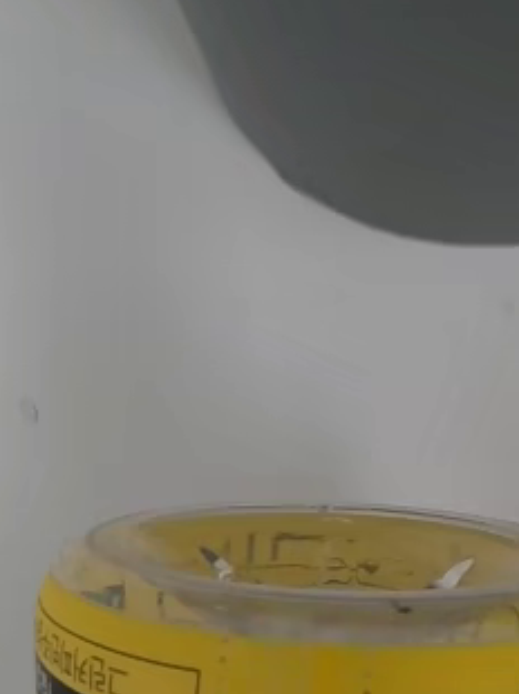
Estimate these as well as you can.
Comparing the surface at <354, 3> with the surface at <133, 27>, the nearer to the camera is the surface at <354, 3>.
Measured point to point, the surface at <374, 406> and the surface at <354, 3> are ninety-six millimetres apart.
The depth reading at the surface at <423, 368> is two hundred twenty-two millimetres.
